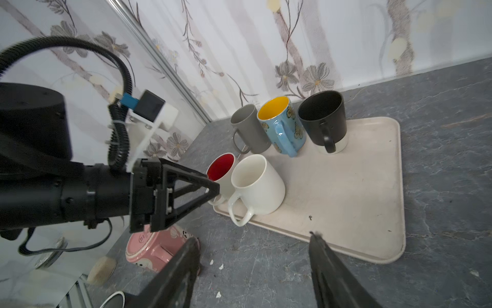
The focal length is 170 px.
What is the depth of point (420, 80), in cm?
38.9
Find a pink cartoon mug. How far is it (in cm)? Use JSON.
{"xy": [151, 247], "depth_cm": 30.9}
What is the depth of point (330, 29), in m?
0.46
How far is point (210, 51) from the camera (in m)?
0.66
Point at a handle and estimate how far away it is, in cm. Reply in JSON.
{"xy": [236, 195], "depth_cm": 32.9}
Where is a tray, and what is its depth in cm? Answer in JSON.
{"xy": [344, 199], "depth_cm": 30.0}
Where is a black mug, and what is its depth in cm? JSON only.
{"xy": [321, 110], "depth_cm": 38.2}
